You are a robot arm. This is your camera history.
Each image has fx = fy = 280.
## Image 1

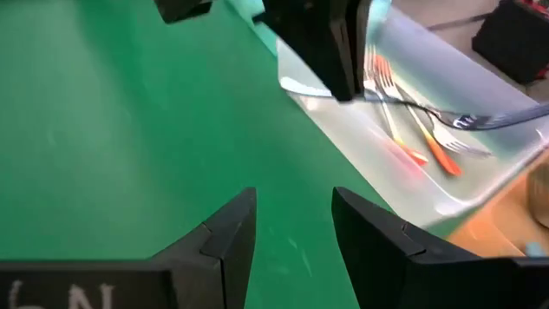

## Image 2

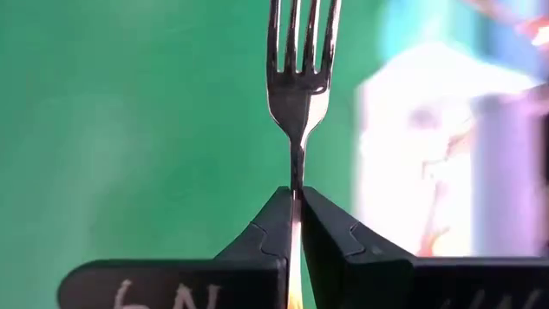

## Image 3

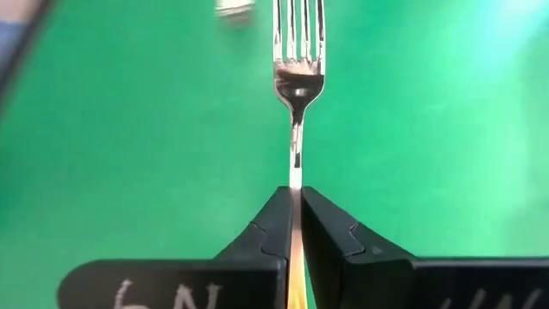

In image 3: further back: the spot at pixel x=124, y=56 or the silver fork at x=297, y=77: spot at pixel x=124, y=56
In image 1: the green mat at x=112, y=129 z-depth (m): 0.280
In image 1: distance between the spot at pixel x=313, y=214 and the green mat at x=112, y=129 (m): 0.214
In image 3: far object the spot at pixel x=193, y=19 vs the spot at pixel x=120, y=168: spot at pixel x=193, y=19
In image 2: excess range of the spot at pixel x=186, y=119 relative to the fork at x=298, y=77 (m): 0.128
